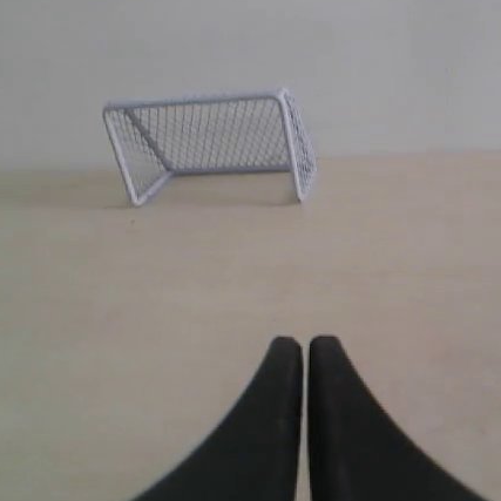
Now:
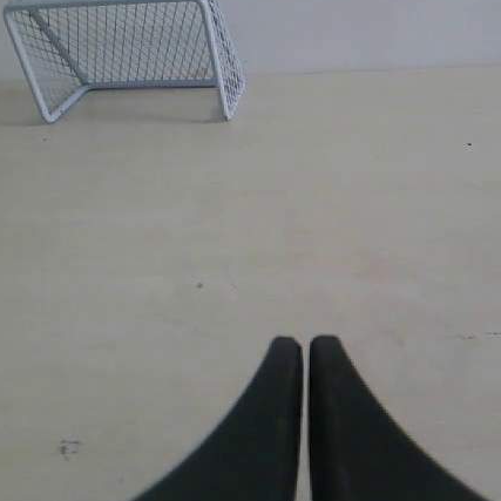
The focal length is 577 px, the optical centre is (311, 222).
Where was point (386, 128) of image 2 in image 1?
[455, 211]
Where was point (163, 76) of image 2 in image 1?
[240, 163]
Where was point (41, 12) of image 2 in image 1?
[135, 110]
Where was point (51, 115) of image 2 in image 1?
[138, 199]
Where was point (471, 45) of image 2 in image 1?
out of view
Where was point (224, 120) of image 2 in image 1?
[297, 203]
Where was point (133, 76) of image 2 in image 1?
[212, 163]
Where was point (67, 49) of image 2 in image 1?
[155, 141]
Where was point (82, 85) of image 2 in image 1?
[167, 171]
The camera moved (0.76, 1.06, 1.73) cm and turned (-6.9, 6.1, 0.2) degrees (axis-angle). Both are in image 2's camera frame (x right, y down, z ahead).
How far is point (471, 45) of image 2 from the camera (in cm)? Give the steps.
Same point in image 1: out of view, so can't triangulate
Estimated depth ≈ 64.1 cm
